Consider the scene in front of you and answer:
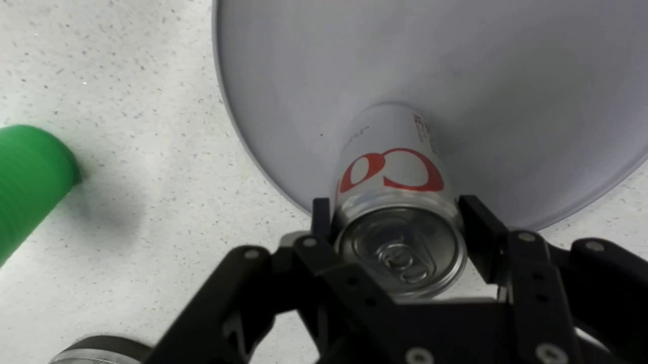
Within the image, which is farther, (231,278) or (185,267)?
(185,267)

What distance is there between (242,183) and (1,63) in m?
0.164

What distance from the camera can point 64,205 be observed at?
0.937ft

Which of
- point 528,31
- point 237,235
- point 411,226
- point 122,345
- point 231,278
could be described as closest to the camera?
point 231,278

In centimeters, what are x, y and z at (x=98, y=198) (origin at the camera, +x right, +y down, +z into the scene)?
(-17.4, 1.6, 28.0)

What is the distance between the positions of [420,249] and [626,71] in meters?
0.166

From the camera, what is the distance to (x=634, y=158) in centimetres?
22.4

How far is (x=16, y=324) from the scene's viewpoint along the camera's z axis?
0.367 meters

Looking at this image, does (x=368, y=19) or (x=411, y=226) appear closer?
(x=411, y=226)

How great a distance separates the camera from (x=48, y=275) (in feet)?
1.075

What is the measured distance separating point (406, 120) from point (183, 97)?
141mm

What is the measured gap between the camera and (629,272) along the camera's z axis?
10.4 cm

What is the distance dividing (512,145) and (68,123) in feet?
0.961

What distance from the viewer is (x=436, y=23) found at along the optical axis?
201 millimetres

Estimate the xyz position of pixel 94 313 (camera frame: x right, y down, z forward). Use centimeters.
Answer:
(-22.2, 12.9, 35.2)

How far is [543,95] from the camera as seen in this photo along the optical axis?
21.8 cm

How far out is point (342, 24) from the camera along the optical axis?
204mm

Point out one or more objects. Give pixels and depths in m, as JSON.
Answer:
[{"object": "silver can", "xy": [388, 134], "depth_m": 0.188}]
